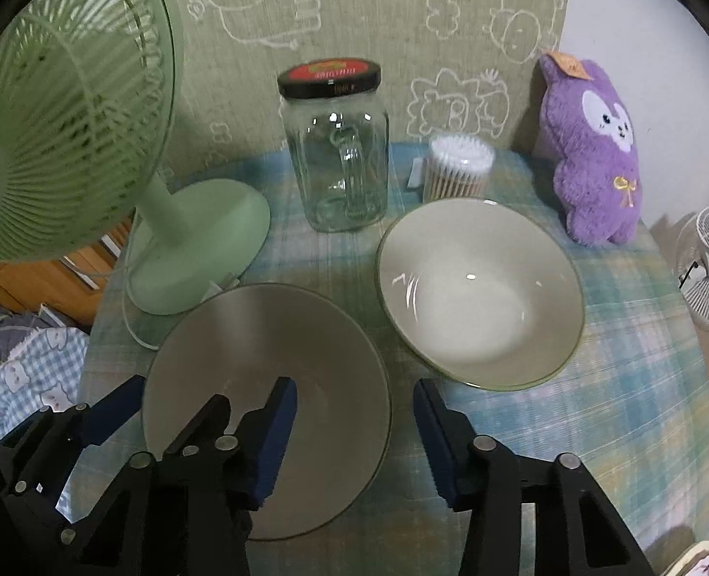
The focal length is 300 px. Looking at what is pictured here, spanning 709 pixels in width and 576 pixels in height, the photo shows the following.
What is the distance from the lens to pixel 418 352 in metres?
0.130

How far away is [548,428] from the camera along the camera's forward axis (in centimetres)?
16.0

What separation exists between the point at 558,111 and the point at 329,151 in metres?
0.236

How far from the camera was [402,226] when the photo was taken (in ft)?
0.565

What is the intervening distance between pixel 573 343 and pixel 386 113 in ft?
0.628

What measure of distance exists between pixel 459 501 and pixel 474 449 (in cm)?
1.6

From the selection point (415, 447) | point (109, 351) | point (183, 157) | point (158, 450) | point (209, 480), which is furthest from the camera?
point (183, 157)

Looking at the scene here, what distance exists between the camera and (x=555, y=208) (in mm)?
279

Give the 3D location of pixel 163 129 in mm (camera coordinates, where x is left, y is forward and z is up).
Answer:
(94, 111, 81)

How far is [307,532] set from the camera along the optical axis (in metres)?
0.088

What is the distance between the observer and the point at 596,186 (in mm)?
209

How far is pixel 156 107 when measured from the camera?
0.318ft

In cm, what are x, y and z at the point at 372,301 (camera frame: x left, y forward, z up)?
(-1.4, 22.5, -1.0)

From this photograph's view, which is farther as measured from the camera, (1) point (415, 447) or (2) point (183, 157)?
(2) point (183, 157)

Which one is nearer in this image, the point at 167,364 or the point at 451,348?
the point at 167,364

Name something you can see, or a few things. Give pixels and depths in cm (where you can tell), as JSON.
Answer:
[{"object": "glass jar", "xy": [337, 167]}, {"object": "white bowl", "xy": [478, 293], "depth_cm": 19.3}]

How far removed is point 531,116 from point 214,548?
0.441 metres

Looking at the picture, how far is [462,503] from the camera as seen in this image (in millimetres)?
59
